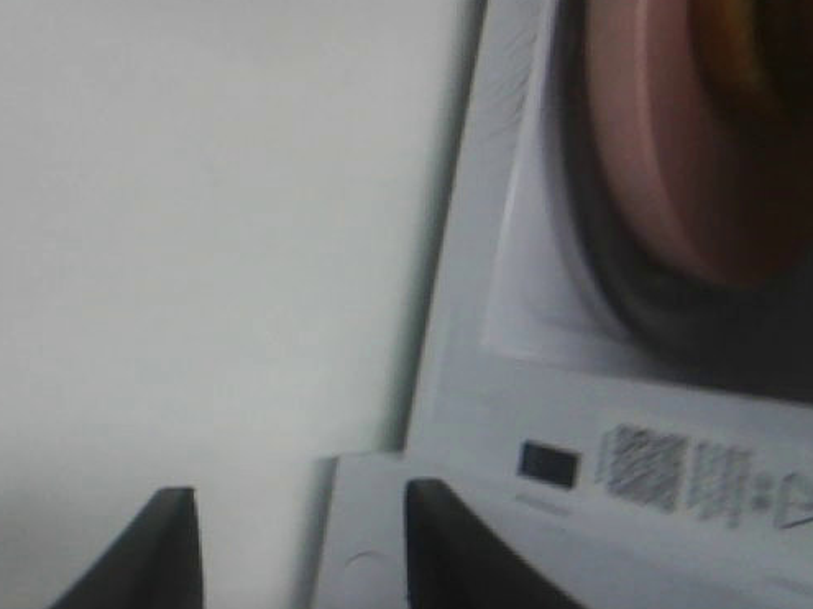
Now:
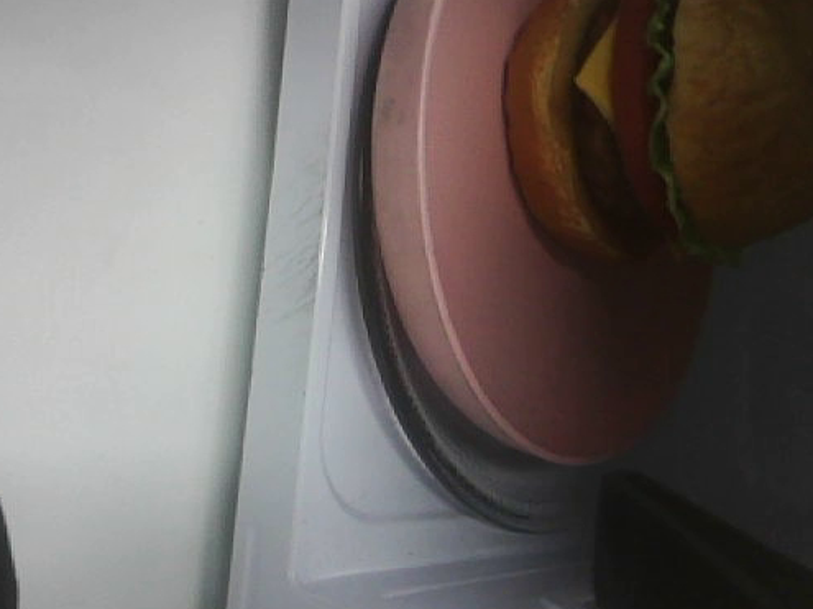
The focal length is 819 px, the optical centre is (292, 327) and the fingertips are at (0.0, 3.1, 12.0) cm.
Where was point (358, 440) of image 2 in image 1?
[540, 262]
